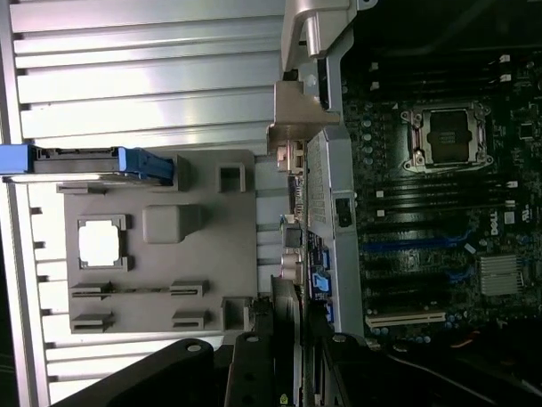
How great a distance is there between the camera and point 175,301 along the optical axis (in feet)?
1.308

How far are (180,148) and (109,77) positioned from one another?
4.57 inches

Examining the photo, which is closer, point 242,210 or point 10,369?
point 242,210

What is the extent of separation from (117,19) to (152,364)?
0.428 metres

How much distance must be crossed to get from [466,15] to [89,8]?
39.6cm

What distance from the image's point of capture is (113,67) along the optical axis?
404 millimetres

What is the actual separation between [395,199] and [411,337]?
15.7 cm

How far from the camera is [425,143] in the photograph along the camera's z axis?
1.263ft

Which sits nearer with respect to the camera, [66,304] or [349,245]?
[349,245]

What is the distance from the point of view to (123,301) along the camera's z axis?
398mm

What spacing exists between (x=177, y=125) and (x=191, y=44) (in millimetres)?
94

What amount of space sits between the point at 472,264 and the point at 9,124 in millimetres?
555

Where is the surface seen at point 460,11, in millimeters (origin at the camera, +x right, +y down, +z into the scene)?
(161, -163, 299)

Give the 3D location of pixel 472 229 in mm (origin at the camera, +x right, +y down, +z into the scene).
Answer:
(227, 29, 393)

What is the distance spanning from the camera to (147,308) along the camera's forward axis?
15.70 inches

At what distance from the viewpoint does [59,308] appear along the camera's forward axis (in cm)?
40.5

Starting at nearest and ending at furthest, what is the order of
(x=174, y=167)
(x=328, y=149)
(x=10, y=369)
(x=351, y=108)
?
1. (x=328, y=149)
2. (x=174, y=167)
3. (x=351, y=108)
4. (x=10, y=369)

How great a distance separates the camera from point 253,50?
0.404 metres

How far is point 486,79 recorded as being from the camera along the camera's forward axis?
38.7cm

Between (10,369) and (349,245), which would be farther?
(10,369)

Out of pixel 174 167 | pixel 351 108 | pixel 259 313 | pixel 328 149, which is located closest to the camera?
pixel 259 313

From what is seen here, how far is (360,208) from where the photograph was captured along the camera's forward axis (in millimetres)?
389

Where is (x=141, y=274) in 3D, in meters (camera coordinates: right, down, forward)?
(-0.149, 0.082, 0.399)
